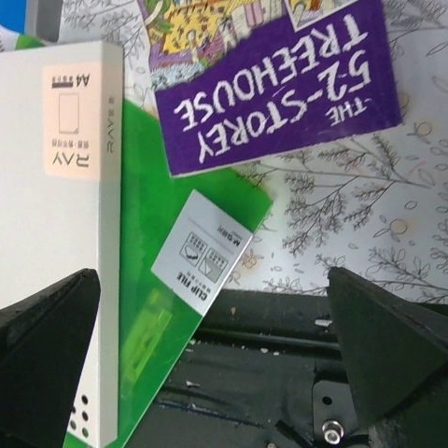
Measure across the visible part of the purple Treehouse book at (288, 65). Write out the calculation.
Actual size ≈ 13.0 cm
Edge pixels: (154, 89), (388, 48)
Apparent size = √((388 − 154)² + (89 − 48)²) = 238 px
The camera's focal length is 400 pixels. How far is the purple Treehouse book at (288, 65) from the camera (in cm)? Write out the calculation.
Depth = focal length × actual size ÷ apparent size = 400 × 13.0 ÷ 238 = 21.8 cm
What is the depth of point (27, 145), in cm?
31.4
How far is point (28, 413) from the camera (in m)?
0.095
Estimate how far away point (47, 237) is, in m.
0.318
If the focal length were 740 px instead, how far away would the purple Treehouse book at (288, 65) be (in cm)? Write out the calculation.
Depth = focal length × actual size ÷ apparent size = 740 × 13.0 ÷ 238 = 40.4 cm
